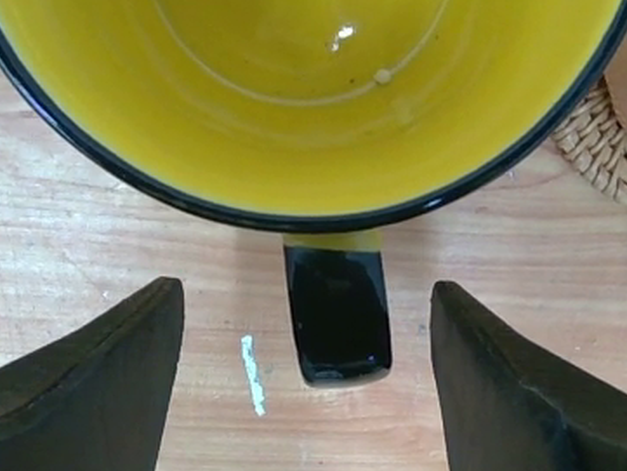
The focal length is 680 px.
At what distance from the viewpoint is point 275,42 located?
0.16 m

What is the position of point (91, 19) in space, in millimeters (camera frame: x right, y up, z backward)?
(-37, 36, -113)

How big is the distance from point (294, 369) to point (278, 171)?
108mm

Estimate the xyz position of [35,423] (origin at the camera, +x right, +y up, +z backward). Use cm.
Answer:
(-3.1, -2.1, -7.8)

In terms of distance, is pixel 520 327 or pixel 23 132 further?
pixel 520 327

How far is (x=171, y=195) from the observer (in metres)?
0.09

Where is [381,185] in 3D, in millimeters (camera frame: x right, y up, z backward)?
(9, 7, -93)

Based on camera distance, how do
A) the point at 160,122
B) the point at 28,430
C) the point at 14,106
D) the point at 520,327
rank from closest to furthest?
the point at 28,430, the point at 160,122, the point at 14,106, the point at 520,327

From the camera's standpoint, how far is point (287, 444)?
207 mm

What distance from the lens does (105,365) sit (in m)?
0.10

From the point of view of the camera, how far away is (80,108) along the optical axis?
3.65 inches

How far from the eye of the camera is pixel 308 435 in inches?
8.10

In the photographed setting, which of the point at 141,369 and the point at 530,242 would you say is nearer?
the point at 141,369

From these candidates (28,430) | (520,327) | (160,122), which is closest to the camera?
(28,430)

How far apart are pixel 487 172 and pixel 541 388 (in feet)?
0.09

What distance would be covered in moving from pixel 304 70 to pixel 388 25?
0.02m

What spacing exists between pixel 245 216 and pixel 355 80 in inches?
3.10

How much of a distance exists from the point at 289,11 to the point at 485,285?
0.09 metres

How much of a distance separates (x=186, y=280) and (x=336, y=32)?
7.9 cm

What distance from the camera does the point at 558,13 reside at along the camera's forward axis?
0.09 m

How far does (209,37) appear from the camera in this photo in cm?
15.7

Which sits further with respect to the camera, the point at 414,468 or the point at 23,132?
the point at 414,468

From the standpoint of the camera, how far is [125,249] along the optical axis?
187 mm
